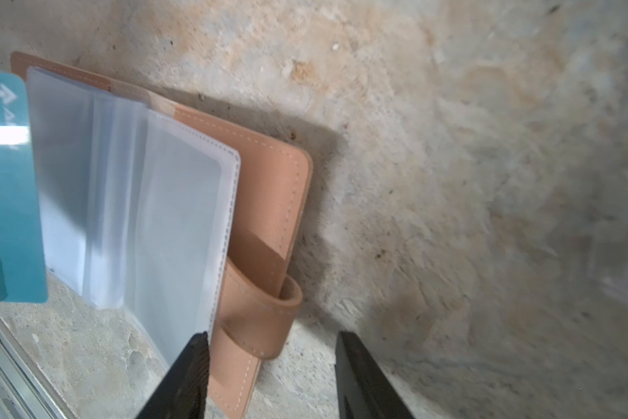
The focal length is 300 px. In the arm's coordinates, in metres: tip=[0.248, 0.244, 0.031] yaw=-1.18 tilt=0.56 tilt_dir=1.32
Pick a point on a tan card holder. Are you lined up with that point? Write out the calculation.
Tan card holder: pixel (261, 295)
Spot straight below the gripper: (277, 343)
Error right in the picture ≈ -0.004 m
Error up in the picture ≈ 0.016 m
Picture right, in the arm's axes = (cos(yaw), sin(yaw)) = (cos(-1.18), sin(-1.18)) = (0.381, -0.925)
Picture up, in the arm's axes = (-sin(yaw), cos(yaw)) = (0.925, 0.381)
Move = error right × picture right + error up × picture up = -0.004 × (0.381, -0.925) + 0.016 × (0.925, 0.381) = (0.013, 0.010) m
Goal = tip + move = (0.248, 0.244) + (0.013, 0.010) = (0.261, 0.254) m
Distance to move = √(0.013² + 0.010²) = 0.016 m
Lined up (within 0.02 m)? 0.016 < 0.02, so yes
